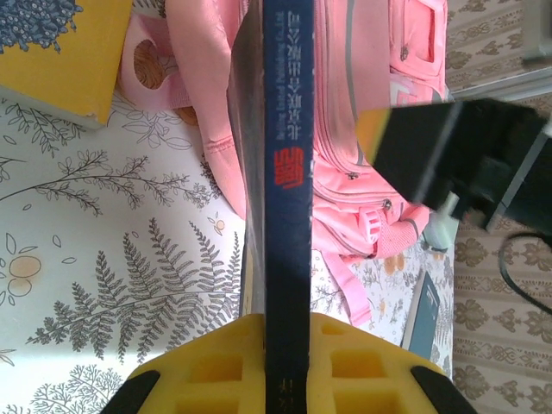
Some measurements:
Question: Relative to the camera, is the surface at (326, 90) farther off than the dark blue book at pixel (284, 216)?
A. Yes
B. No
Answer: A.

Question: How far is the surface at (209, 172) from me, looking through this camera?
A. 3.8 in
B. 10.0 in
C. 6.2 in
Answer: B.

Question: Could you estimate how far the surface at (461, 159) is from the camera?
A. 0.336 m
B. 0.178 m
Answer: B.

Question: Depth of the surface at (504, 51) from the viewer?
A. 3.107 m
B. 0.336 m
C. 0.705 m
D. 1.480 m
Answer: C.

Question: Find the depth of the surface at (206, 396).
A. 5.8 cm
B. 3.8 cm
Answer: A.

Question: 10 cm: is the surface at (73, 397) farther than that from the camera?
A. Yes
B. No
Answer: A.

